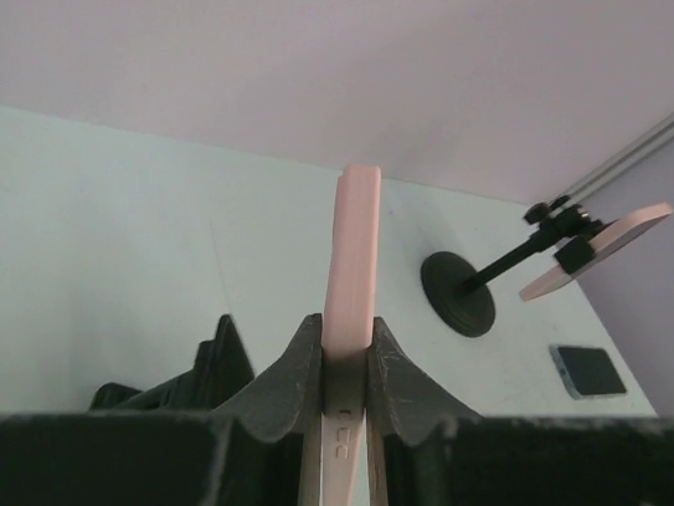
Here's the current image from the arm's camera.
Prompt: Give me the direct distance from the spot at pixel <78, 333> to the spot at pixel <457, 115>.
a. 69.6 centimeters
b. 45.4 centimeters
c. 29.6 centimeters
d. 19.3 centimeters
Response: b

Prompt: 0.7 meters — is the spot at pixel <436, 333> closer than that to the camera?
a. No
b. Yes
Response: b

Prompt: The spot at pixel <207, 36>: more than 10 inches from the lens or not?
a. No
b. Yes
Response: b

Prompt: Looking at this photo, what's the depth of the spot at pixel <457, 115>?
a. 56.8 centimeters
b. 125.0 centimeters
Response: a

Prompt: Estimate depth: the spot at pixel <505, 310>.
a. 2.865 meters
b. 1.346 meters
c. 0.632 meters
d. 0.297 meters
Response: c

